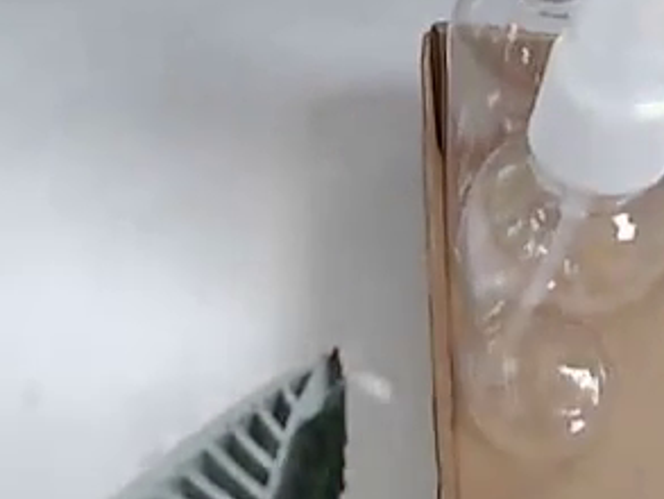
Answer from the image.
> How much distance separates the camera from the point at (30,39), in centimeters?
38.5 cm.
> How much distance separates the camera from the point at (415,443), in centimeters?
28.8 cm.
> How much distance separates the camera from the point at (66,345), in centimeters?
31.7 cm.
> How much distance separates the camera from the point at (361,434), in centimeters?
29.1 cm.
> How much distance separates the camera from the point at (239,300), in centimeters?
31.7 cm.
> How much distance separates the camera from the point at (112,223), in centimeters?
33.9 cm.
